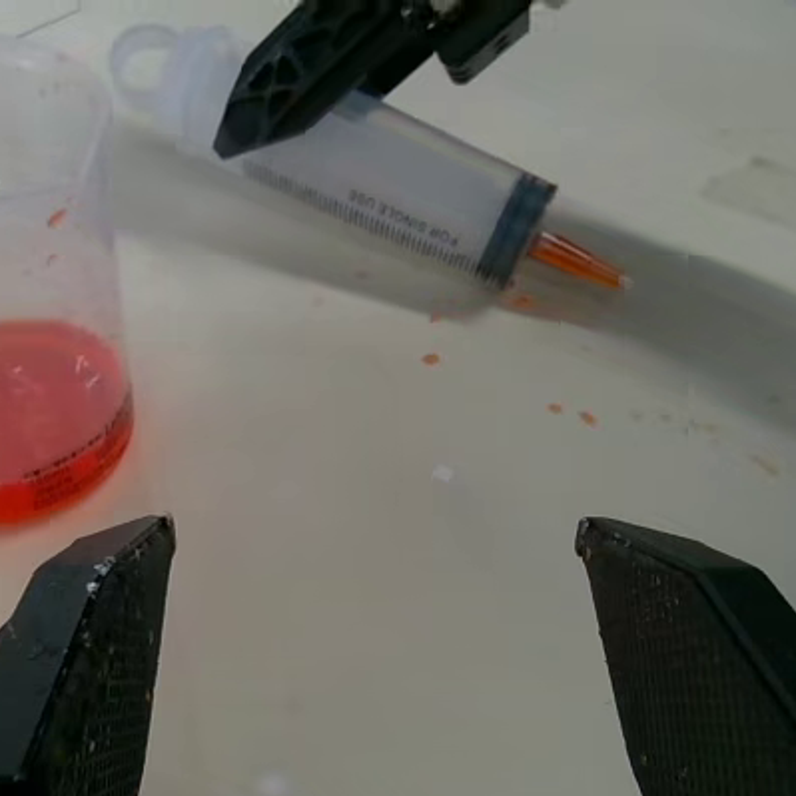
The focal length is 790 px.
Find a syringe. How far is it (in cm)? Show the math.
Pixel: (388, 174)
Edges: (344, 220), (396, 110)
Span in pixels = sqrt((396 - 344)^2 + (220 - 110)^2) = 122 px
Actual span: about 4.0 cm
Distance from the camera = focal length * actual span / span in pixels = 790 * 4.0 / 122 = 25.9 cm
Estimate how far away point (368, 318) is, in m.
0.252
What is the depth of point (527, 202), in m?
0.263
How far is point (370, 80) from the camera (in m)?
0.262
